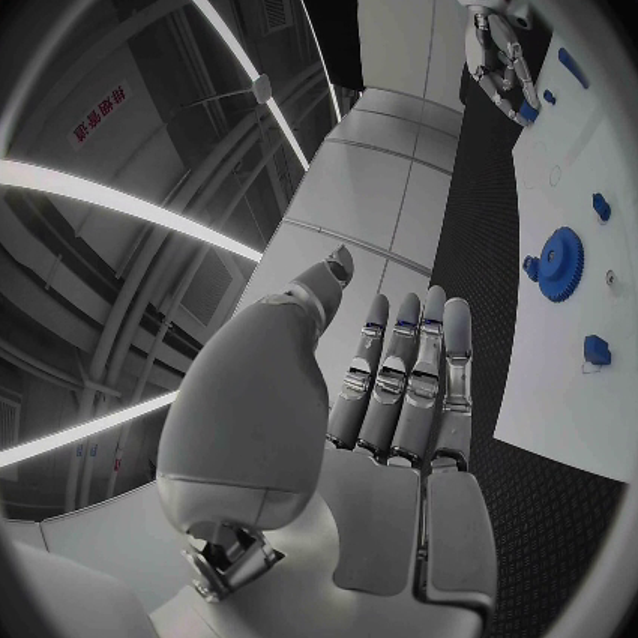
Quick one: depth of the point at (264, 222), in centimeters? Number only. 297.8
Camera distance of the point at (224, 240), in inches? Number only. 63.0
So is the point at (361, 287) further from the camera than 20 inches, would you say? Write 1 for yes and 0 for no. 1
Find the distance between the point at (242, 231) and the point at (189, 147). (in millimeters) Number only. 1179
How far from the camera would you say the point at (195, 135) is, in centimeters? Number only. 167.7
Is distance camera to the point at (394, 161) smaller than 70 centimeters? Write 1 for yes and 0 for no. 0
